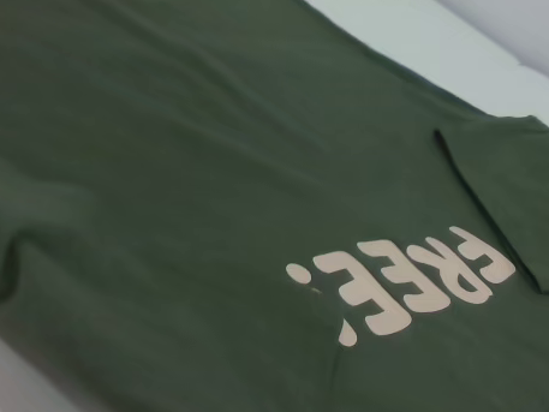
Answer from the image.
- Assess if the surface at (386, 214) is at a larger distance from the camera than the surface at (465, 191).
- No
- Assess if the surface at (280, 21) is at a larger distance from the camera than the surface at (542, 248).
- Yes
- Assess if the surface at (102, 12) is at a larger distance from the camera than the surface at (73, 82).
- Yes
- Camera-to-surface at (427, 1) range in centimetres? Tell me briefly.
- I'd say 103.1 cm.
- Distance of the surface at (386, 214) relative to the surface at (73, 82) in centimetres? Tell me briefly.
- Roughly 20.1 cm.
